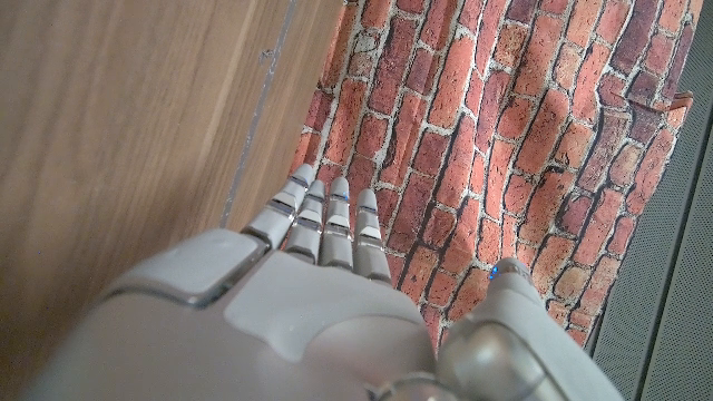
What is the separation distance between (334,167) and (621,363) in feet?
4.529

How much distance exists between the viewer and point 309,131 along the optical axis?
1.916 feet

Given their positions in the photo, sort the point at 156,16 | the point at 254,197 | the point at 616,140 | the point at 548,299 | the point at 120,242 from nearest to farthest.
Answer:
the point at 156,16, the point at 120,242, the point at 254,197, the point at 616,140, the point at 548,299

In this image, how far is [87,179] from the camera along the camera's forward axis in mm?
117

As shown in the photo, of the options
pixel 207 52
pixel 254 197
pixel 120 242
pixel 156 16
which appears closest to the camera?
pixel 156 16

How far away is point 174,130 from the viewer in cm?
16.2

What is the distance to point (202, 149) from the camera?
200 millimetres

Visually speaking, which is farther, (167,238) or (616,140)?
(616,140)

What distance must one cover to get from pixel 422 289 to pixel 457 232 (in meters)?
0.170

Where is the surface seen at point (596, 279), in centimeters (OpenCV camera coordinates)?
(60.7, 16.6, 63.8)

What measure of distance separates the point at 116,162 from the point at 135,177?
16 mm

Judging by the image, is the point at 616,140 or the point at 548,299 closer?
the point at 616,140

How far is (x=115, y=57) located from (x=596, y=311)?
3.178 ft

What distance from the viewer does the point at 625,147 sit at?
57.3 centimetres

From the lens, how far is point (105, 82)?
111 millimetres

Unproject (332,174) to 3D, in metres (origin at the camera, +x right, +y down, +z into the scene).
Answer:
(-0.069, -0.078, 0.598)

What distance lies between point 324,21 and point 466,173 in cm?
40.3

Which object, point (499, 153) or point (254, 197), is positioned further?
point (499, 153)

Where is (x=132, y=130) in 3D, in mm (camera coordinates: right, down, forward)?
(-122, -39, 132)

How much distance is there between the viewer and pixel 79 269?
127 millimetres

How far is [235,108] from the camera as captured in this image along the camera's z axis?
0.233 m

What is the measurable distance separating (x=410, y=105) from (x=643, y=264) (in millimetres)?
1165

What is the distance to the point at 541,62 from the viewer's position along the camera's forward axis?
574 millimetres
